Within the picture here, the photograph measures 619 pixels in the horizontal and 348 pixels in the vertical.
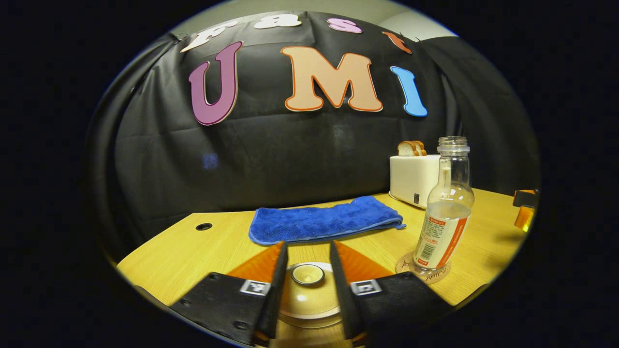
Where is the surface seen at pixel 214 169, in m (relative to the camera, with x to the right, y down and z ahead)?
(-0.304, -0.028, 0.437)

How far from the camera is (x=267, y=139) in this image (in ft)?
1.430

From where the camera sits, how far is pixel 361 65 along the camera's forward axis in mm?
407

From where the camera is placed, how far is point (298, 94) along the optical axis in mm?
395

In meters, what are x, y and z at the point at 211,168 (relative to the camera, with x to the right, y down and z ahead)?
(-0.318, -0.033, 0.433)

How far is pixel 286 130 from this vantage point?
0.436 metres

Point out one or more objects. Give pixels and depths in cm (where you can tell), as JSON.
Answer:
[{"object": "folded blue towel", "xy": [324, 223], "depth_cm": 28.5}, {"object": "teacup lid", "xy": [308, 295]}, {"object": "bottle", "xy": [445, 213]}, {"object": "coaster", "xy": [405, 267], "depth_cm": 15.2}]

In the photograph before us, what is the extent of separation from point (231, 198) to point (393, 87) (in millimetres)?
768

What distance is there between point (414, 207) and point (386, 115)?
365mm

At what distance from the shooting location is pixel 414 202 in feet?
1.187

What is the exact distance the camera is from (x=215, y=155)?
427 mm

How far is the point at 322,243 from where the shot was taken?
26.6 cm

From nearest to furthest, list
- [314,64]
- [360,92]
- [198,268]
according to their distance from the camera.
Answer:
[198,268]
[314,64]
[360,92]

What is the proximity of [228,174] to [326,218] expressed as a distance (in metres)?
0.340

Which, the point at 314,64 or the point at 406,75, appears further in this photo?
the point at 406,75

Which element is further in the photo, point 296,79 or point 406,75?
point 406,75

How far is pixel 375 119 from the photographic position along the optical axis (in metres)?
0.460

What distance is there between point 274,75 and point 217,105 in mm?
209
